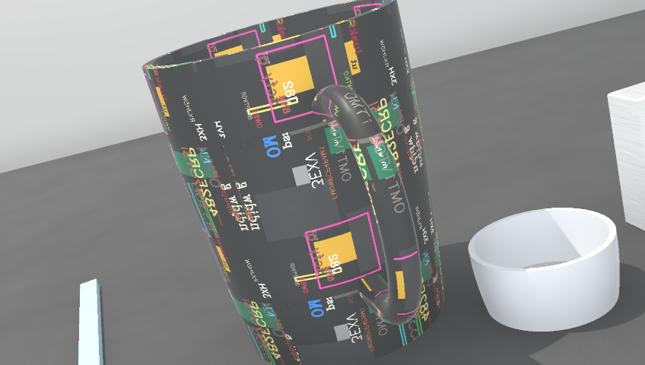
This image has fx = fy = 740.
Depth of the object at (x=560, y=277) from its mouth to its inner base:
0.8 inches
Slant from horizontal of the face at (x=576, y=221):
88 degrees
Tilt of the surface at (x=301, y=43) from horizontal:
89 degrees
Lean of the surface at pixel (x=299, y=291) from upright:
5 degrees
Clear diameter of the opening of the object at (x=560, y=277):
1.9 inches
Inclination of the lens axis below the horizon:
17 degrees
